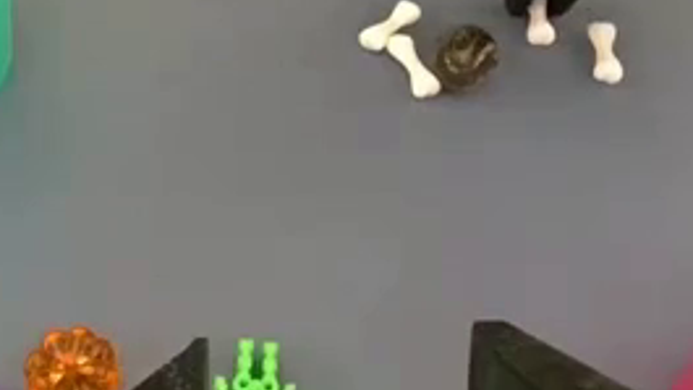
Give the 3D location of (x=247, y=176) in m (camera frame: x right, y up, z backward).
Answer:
(-0.030, 0.005, -0.250)

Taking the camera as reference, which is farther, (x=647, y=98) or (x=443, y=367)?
(x=647, y=98)

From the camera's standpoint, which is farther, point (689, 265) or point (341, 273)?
point (689, 265)

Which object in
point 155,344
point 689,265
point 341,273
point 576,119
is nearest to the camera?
point 155,344

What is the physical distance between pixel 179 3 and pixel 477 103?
0.345 feet

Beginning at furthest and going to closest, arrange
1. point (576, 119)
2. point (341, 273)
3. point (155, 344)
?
point (576, 119) → point (341, 273) → point (155, 344)

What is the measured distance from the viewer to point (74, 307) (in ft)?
0.71

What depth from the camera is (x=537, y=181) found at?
0.27m

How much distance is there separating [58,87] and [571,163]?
162 mm

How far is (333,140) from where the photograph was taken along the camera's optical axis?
0.864ft

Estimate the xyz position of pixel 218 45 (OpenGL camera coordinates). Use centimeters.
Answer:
(-4.3, 4.9, -27.8)

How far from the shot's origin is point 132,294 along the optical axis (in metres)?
0.22

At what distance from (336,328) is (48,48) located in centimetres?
13.1

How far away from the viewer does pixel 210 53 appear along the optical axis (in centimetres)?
27.6

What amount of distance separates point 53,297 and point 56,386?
0.03m

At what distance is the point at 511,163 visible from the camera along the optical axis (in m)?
0.27

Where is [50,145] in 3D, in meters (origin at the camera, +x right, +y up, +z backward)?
(-0.088, 0.015, -0.244)

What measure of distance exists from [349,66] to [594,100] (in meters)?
0.08

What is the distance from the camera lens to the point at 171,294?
224 millimetres

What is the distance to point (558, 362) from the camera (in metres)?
0.09

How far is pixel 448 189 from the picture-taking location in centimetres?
26.0
